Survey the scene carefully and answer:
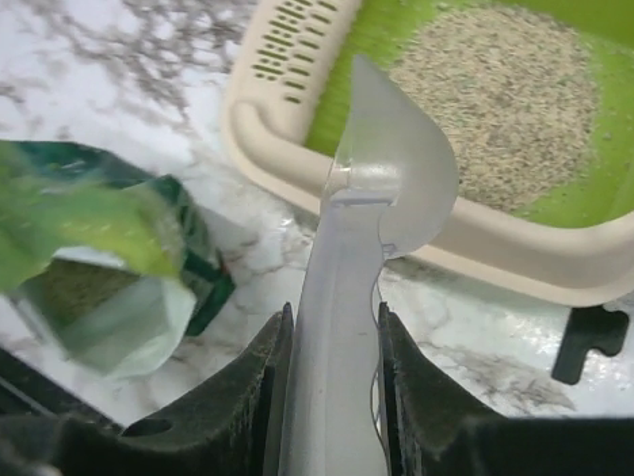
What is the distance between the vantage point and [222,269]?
48.9cm

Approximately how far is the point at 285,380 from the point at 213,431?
42 mm

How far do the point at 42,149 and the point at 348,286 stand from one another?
0.361 meters

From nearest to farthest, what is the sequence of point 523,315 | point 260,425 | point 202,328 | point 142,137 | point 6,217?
1. point 260,425
2. point 6,217
3. point 523,315
4. point 202,328
5. point 142,137

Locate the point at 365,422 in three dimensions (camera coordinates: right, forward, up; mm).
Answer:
(10, 110, -39)

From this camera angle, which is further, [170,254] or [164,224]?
[164,224]

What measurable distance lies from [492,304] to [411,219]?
0.306 metres

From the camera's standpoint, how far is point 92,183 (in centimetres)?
38.2

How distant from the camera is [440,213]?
174 millimetres

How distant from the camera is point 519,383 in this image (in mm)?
425

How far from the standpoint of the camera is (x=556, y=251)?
31.1cm

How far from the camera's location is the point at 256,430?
0.084 metres

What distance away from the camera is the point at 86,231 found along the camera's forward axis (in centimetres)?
32.6

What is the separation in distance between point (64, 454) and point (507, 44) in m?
0.507

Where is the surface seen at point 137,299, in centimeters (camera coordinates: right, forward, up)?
(-12.0, 36.6, -4.1)

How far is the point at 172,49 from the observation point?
0.568m

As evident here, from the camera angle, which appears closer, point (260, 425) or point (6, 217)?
point (260, 425)
